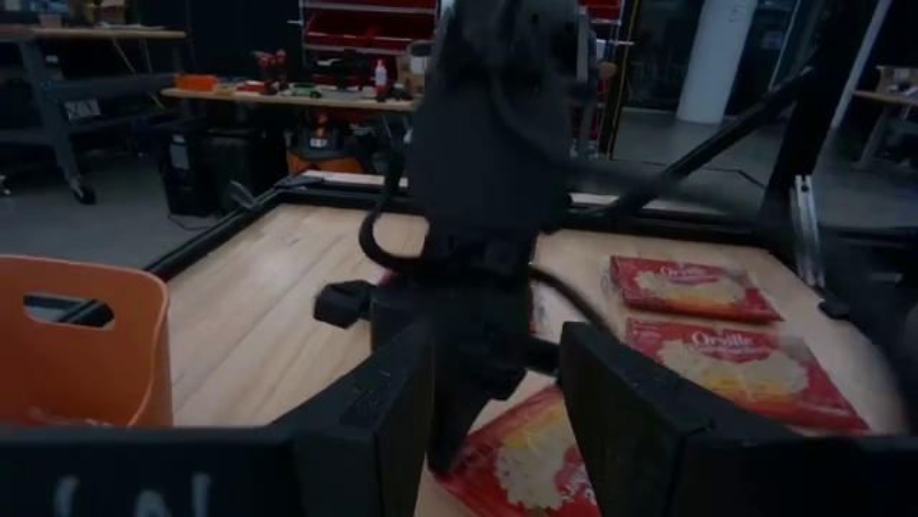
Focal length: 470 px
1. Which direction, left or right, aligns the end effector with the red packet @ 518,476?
Relative to the gripper, the red packet @ 518,476 is on the right.
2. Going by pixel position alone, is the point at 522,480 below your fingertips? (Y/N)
Y.
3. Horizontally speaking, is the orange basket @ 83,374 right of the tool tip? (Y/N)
N
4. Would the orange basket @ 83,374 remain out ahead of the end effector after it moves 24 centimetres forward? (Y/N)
N
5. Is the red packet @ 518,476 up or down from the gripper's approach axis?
To aim directly at the red packet @ 518,476, the end effector must shift, in its own frame, down.
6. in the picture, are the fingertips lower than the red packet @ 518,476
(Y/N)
N.
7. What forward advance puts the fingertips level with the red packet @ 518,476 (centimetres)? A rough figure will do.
The remaining forward travel before the fingers are even with the red packet @ 518,476 is 13 centimetres.
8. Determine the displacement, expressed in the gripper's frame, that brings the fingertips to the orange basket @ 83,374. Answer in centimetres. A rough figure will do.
In the gripper frame, the offset from the fingertips to the orange basket @ 83,374 is 25 centimetres to the left, 11 centimetres down and 15 centimetres forward.
